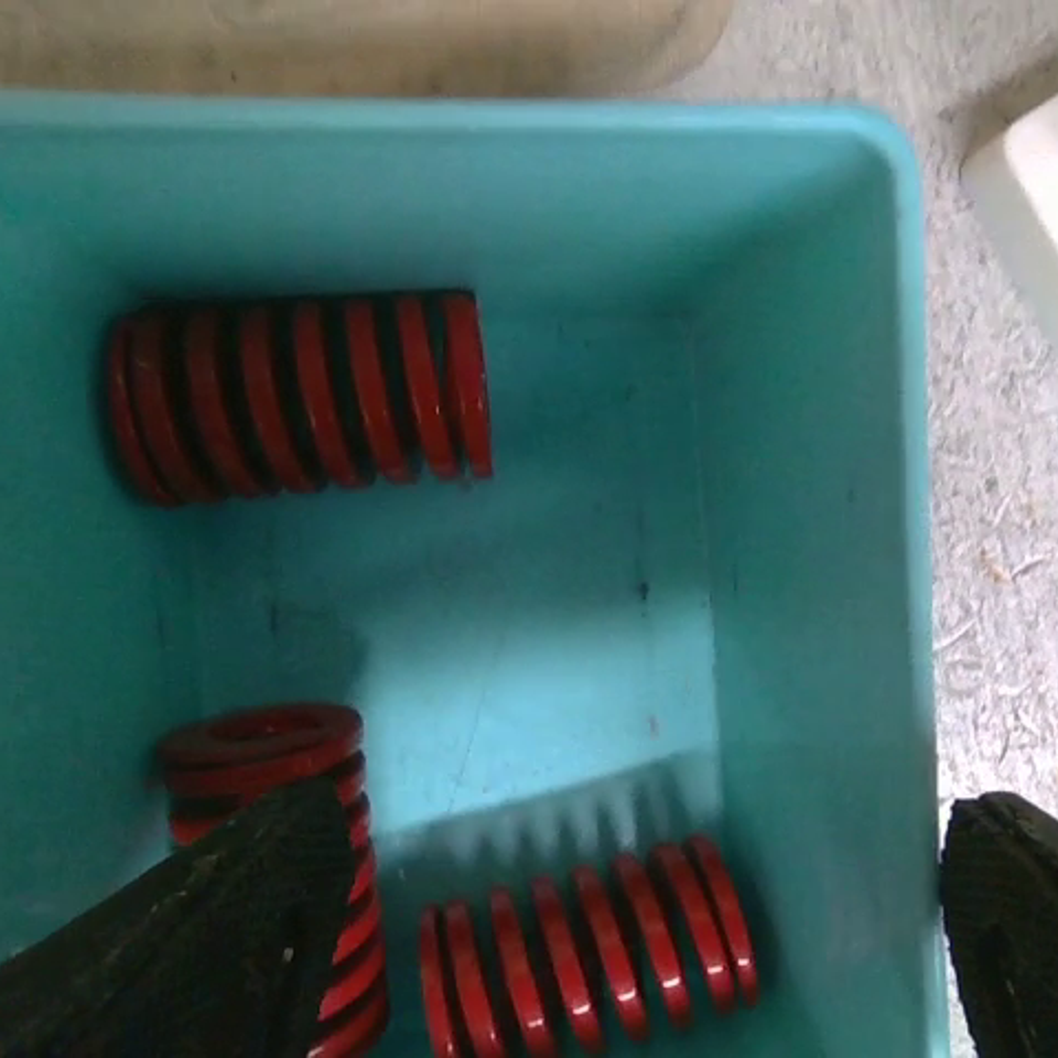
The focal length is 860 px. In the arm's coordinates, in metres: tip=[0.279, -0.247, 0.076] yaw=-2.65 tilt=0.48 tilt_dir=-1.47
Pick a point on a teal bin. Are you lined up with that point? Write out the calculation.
Teal bin: at (635, 640)
Spot straight below the gripper: (588, 721)
Error right in the picture ≈ 0.009 m
Error up in the picture ≈ 0.015 m
Picture right, in the arm's axes = (cos(yaw), sin(yaw)) = (cos(-2.65), sin(-2.65)) = (-0.882, -0.472)
Picture up, in the arm's axes = (-sin(yaw), cos(yaw)) = (0.472, -0.882)
Move = error right × picture right + error up × picture up = 0.009 × (-0.882, -0.472) + 0.015 × (0.472, -0.882) = (-0.001, -0.017) m
Goal = tip + move = (0.279, -0.247) + (-0.001, -0.017) = (0.278, -0.264) m
Length of the move = √((-0.001)² + (-0.017)²) = 0.017 m
Lined up (within 0.02 m)? 0.017 < 0.02, so yes
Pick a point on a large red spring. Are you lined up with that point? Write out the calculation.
Large red spring: at (673, 893)
Spot straight below the gripper: (588, 721)
Error right in the picture ≈ 0.011 m
Error up in the picture ≈ -0.024 m
Picture right, in the arm's axes = (cos(yaw), sin(yaw)) = (cos(-2.65), sin(-2.65)) = (-0.882, -0.472)
Picture up, in the arm's axes = (-sin(yaw), cos(yaw)) = (0.472, -0.882)
Move = error right × picture right + error up × picture up = 0.011 × (-0.882, -0.472) + (-0.024) × (0.472, -0.882) = (-0.021, 0.016) m
Goal = tip + move = (0.279, -0.247) + (-0.021, 0.016) = (0.258, -0.231) m
Length of the move = √((-0.021)² + 0.016²) = 0.026 m
Lined up (within 0.02 m)? 0.026 ≥ 0.02, so no
